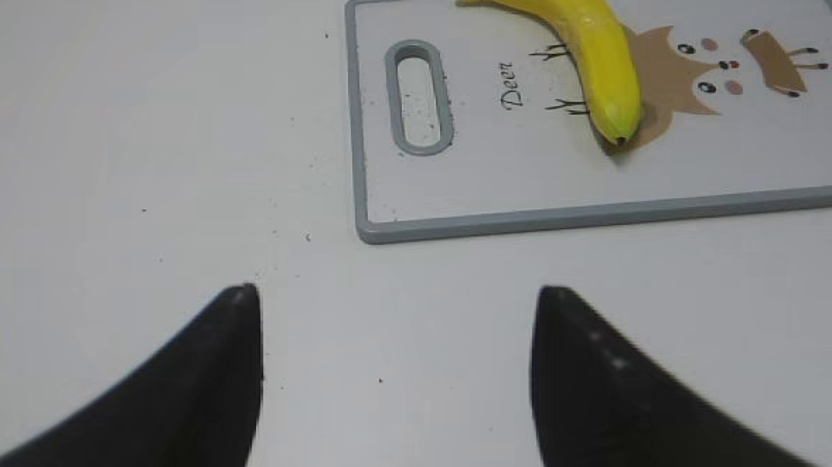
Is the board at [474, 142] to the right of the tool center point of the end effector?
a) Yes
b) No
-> a
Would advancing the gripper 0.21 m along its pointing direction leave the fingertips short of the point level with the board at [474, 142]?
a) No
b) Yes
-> b
